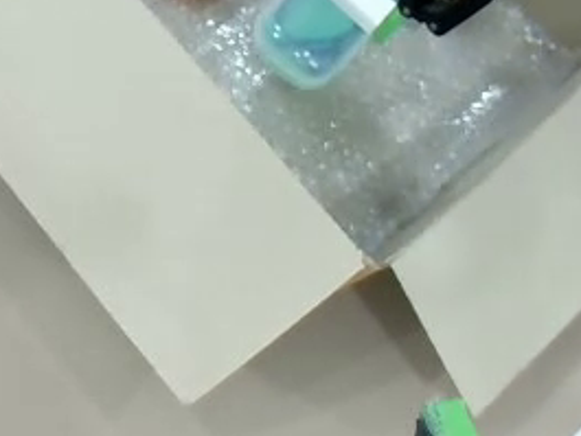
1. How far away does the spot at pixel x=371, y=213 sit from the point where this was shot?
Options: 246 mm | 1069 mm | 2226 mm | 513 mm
513 mm
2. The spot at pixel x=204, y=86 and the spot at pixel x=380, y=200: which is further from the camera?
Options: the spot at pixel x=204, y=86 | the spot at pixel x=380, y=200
the spot at pixel x=380, y=200
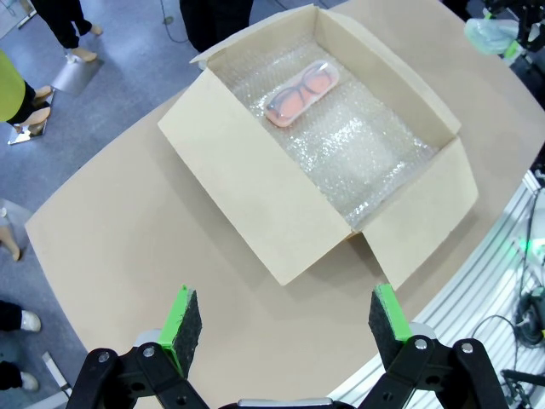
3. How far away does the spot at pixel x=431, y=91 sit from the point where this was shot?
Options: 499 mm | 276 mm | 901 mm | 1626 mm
499 mm
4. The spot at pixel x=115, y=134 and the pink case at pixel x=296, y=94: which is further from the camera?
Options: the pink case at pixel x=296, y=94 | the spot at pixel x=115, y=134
the spot at pixel x=115, y=134
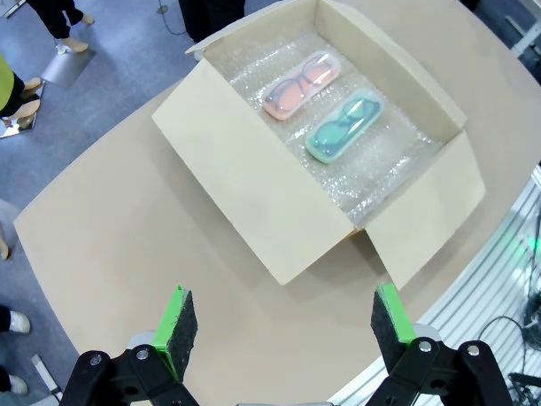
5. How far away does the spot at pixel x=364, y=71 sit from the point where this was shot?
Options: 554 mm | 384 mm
554 mm
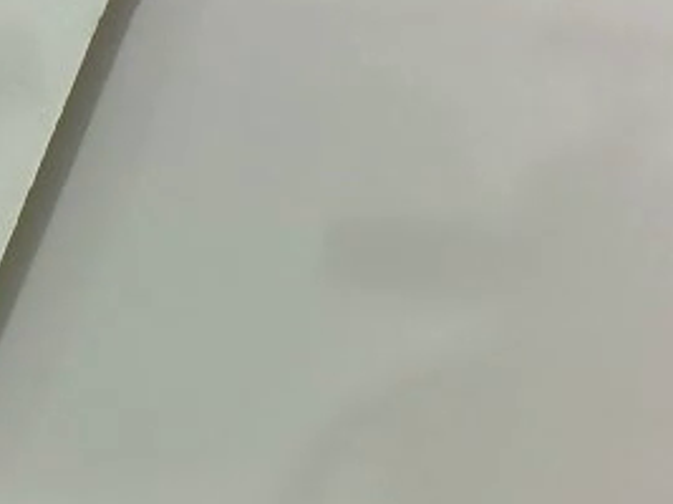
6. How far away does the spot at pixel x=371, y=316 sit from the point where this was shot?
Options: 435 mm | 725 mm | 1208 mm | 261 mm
435 mm
